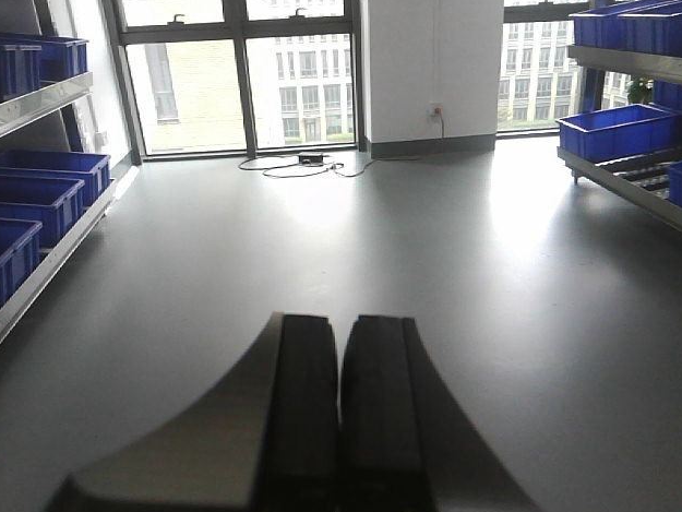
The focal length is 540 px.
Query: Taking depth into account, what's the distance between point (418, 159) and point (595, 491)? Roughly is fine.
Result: Approximately 8 feet.
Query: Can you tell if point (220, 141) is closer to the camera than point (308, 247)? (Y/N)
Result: N
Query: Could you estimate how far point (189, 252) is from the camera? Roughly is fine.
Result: 8 feet from the camera.
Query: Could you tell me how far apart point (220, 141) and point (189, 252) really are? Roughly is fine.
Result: They're about 5 feet apart.
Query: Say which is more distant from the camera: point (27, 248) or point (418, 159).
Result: Point (418, 159) is more distant.
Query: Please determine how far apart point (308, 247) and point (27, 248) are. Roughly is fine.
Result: 4 feet
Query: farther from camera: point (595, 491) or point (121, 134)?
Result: It would be point (121, 134).
